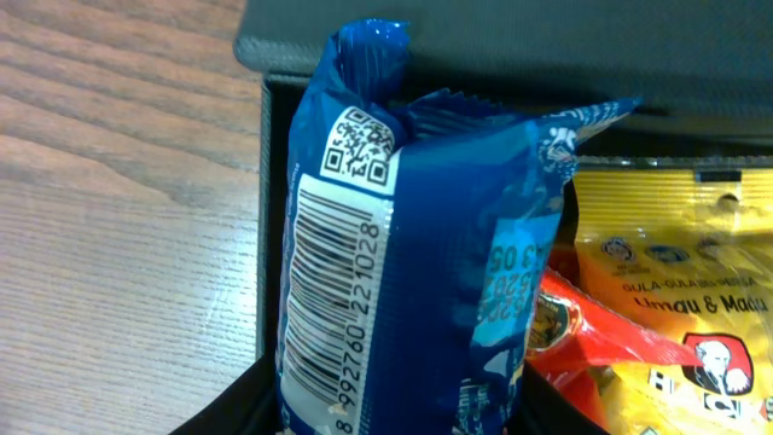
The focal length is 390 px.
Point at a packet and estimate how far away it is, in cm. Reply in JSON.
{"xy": [428, 179], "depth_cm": 5.5}
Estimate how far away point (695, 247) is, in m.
0.122
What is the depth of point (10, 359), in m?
0.196
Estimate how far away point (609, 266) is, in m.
0.120
